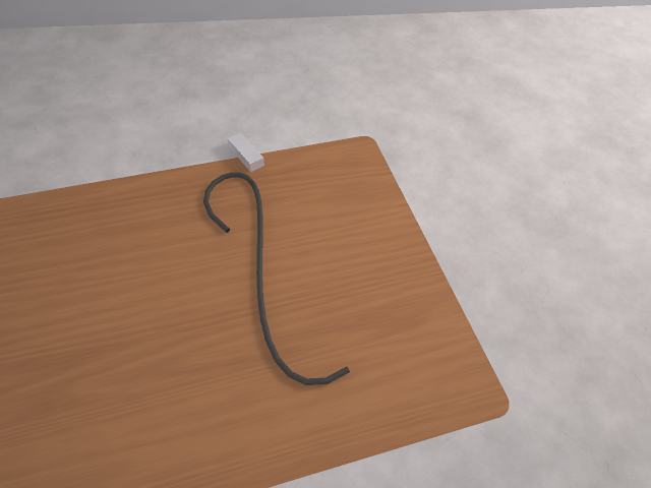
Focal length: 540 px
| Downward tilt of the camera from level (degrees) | 53 degrees |
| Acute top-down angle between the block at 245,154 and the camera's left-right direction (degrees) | 54 degrees |
